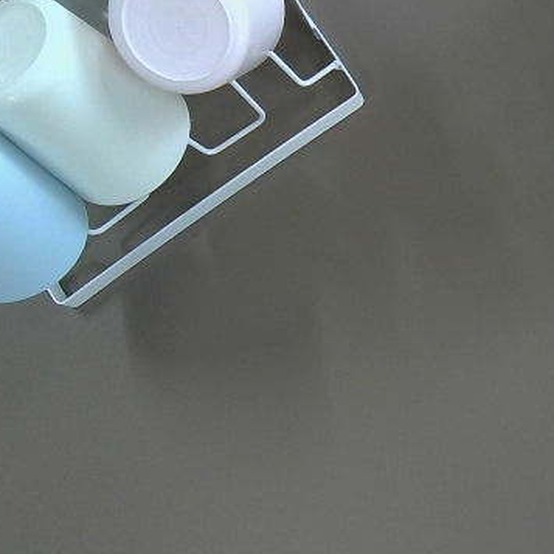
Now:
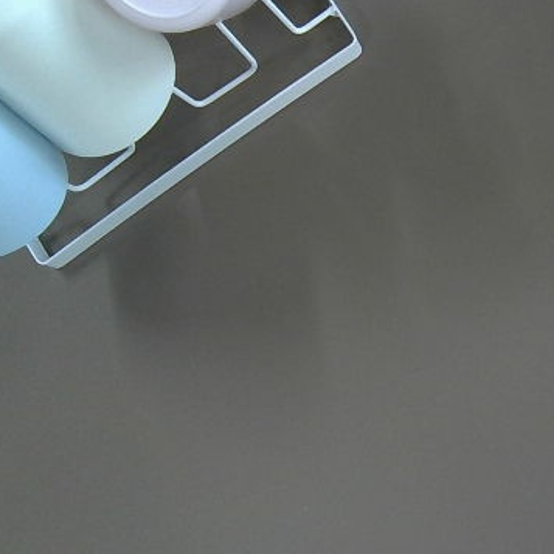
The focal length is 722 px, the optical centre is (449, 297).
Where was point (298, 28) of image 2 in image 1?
[304, 81]
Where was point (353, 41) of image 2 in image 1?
[355, 92]
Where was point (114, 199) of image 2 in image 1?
[128, 242]
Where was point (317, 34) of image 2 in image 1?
[322, 86]
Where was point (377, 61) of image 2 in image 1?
[379, 110]
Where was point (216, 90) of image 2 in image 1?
[226, 139]
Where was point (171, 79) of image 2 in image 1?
[187, 133]
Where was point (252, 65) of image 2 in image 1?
[260, 116]
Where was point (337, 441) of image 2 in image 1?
[341, 472]
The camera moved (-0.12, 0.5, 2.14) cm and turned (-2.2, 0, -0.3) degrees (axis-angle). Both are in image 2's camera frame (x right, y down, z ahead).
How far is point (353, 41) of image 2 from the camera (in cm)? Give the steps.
Same point in image 1: (355, 92)
Lens distortion: small
Corrected for the turn = (355, 92) rotated by (2.2, 0, 0.3) degrees = (355, 61)
Shift in y = 61 - 41 = 20 px
Pixels from centre = 61 - 297 = -236 px
Depth = (focal length · move down - pixels from centre · move ahead) / shift = (722 · 0.5 - (-236) · 2.14) / 20 = (361 - (-505.04)) / 20 = 866.04 / 20 = 43.3 cm
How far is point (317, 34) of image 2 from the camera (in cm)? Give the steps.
Same point in image 1: (322, 86)
Lens distortion: small
Corrected for the turn = (322, 86) rotated by (2.2, 0, 0.3) degrees = (322, 55)
Shift in y = 55 - 34 = 21 px
Pixels from centre = 55 - 297 = -242 px
Depth = (focal length · move down - pixels from centre · move ahead) / shift = (722 · 0.5 - (-242) · 2.14) / 21 = (361 - (-517.88)) / 21 = 878.88 / 21 = 41.9 cm
